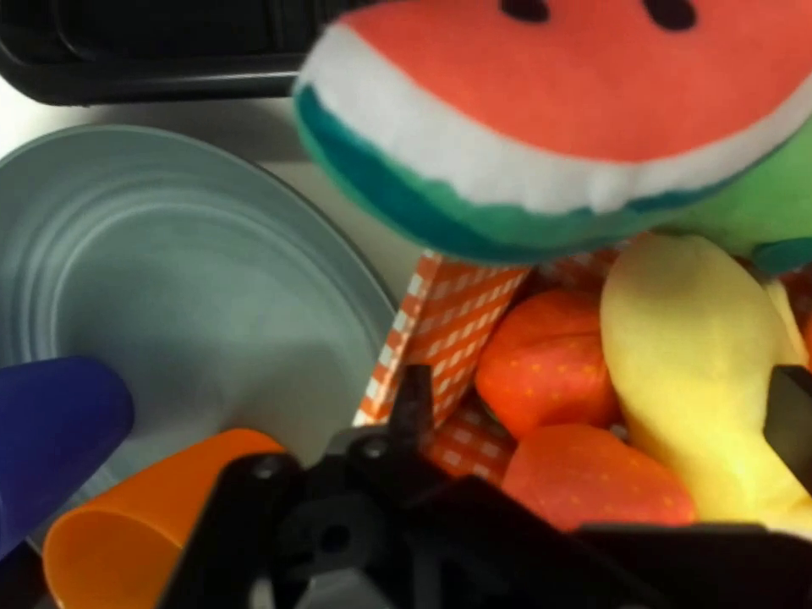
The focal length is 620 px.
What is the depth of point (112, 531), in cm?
25.5
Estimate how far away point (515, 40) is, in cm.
7.6
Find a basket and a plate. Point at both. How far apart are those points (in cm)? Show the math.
Basket: pixel (462, 316), depth: about 17.7 cm
Plate: pixel (179, 279), depth: about 28.1 cm
Offset in the image plane: about 13.1 cm
Depth offset = 28.1 - 17.7 = 10.4 cm
Total distance = sqrt(offset in the image plane^2 + depth offset^2) = sqrt(13.1^2 + 10.4^2) = 16.7 cm
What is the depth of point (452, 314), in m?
0.169
